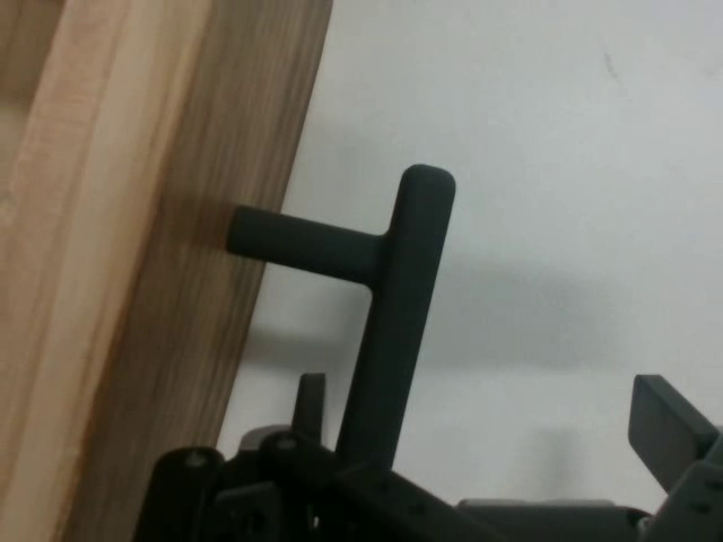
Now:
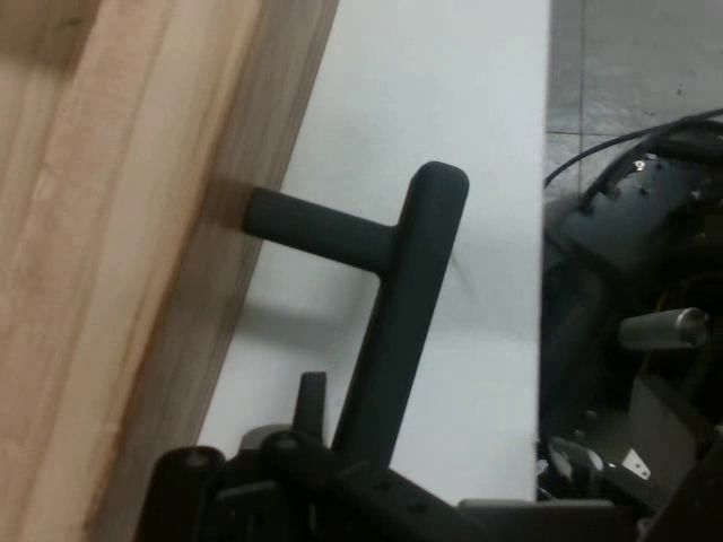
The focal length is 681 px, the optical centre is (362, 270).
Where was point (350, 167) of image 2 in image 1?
[682, 255]
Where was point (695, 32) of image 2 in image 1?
out of view
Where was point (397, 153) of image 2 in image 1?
out of view
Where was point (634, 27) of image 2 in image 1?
out of view
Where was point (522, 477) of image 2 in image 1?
out of view
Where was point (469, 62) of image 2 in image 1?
out of view
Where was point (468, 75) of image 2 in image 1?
out of view
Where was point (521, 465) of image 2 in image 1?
out of view
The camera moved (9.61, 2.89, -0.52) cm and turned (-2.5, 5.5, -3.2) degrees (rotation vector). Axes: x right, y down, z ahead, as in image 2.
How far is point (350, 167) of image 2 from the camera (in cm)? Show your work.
Match in image 1: (682, 255)
Lens distortion: small
With the camera's turn undone = (682, 255) rotated by (2.5, -5.5, 3.2) degrees = (607, 242)
Parallax in x = 607 - 350 = 257 px
Pixels from centre = 607 - 362 = 245 px
Depth = (focal length * move right - pixels from centre * move ahead) / parallax = (681 * 9.61 - 245 * (-0.52)) / 257 = (6544.41 - (-127.4)) / 257 = 6671.81 / 257 = 26.0 cm
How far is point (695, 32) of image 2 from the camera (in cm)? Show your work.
Match in image 1: out of view, so can't triangulate
Estimated depth: about 92.5 cm
